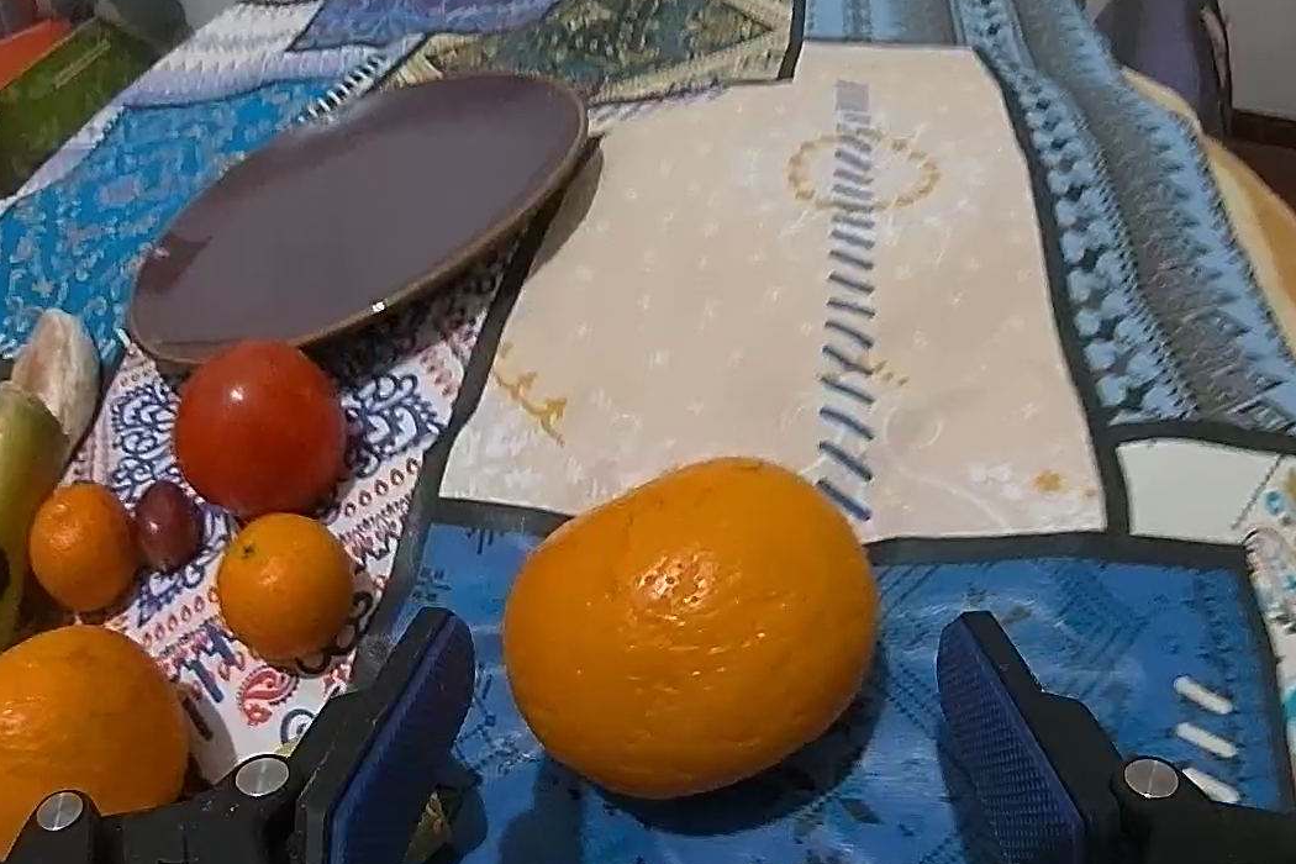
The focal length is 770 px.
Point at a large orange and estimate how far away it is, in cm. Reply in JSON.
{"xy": [685, 632], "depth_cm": 10.5}
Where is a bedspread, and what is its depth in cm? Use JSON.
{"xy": [878, 231], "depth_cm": 23.2}
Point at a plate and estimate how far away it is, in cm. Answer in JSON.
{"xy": [363, 209], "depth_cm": 27.3}
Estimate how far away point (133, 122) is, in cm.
41.7
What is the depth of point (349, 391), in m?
0.212
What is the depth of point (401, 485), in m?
0.186
